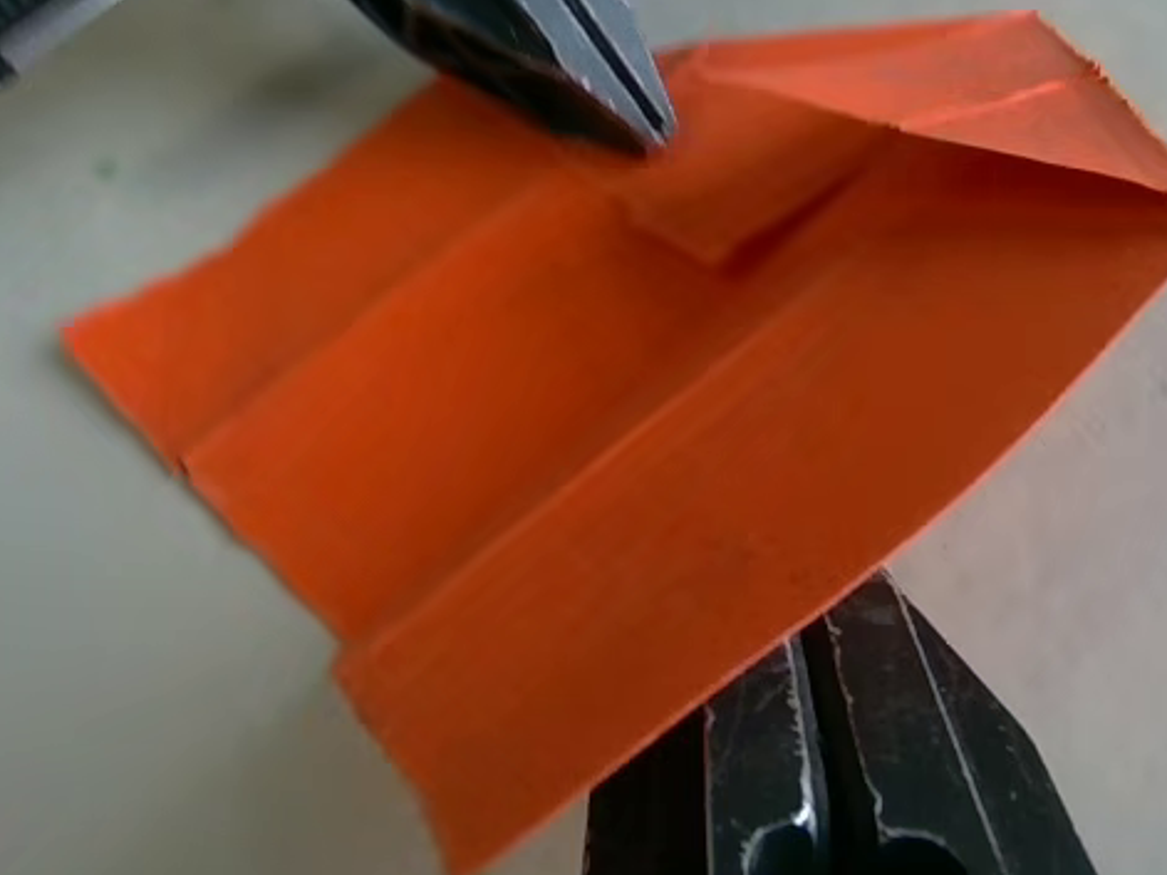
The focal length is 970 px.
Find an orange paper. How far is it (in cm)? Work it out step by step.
Pixel: (474, 296)
Opposite edges: (289, 587), (1051, 33)
Size in pixels = √((1051 - 289)² + (587 - 33)²) = 942 px
Real size ≈ 12.5 cm
Depth = focal length × real size / size in pixels = 970 × 12.5 / 942 = 12.9 cm
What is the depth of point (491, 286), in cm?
14.0
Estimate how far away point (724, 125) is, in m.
0.14
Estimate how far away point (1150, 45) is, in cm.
13.8
